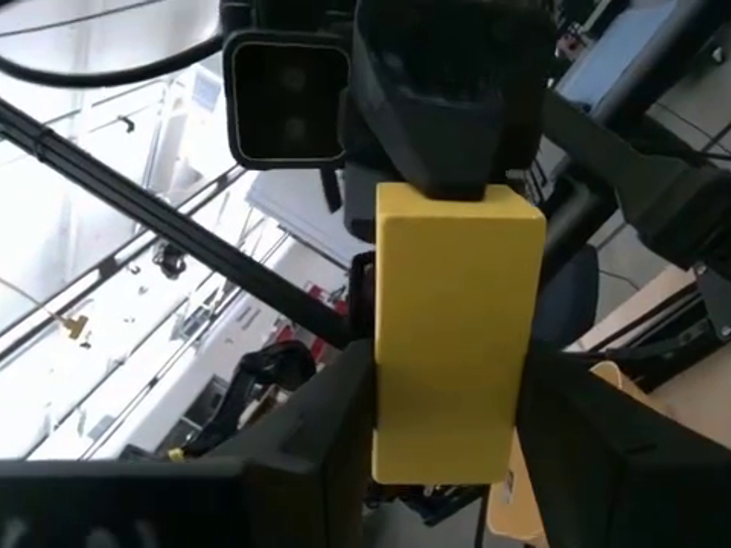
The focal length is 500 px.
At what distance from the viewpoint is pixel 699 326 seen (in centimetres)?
48.7

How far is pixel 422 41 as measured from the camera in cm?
13.7

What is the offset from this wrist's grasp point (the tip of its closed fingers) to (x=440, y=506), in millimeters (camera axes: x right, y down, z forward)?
(108, 361, 687)

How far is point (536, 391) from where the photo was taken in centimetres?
8.6

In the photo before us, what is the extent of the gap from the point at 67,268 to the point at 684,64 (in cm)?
380.6

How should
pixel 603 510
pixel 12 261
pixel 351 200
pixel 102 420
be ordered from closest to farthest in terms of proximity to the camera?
1. pixel 603 510
2. pixel 351 200
3. pixel 12 261
4. pixel 102 420

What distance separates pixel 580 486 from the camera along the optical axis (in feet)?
0.234

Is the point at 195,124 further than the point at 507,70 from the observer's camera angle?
Yes

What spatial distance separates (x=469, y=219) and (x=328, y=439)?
43 mm

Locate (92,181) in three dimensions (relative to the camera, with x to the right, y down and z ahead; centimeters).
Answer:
(-33.4, -11.3, 61.7)

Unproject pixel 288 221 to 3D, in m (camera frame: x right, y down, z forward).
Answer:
(-0.637, -0.439, 4.172)

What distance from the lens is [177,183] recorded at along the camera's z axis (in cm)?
391.5

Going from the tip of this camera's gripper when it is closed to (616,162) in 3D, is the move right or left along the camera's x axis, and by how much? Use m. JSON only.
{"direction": "right", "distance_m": 0.219}

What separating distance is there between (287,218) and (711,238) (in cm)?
389.8

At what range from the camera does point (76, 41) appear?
271.4 cm

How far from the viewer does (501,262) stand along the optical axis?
8.7 cm

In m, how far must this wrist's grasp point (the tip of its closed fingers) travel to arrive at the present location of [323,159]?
0.110

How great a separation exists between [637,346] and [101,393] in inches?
165.52

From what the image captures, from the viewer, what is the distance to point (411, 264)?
0.087 meters

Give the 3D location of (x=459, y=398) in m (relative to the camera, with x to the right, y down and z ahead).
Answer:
(0.019, 0.025, 0.098)

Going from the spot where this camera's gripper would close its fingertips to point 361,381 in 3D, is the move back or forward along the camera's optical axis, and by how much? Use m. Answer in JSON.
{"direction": "back", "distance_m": 0.024}

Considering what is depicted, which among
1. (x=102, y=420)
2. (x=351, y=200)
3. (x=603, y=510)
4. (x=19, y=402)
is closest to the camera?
(x=603, y=510)

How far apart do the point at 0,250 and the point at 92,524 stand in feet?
11.455

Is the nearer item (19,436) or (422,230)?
(422,230)

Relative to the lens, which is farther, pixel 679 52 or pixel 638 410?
pixel 679 52

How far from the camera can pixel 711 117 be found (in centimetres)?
243.4

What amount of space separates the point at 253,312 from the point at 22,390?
5.739 feet
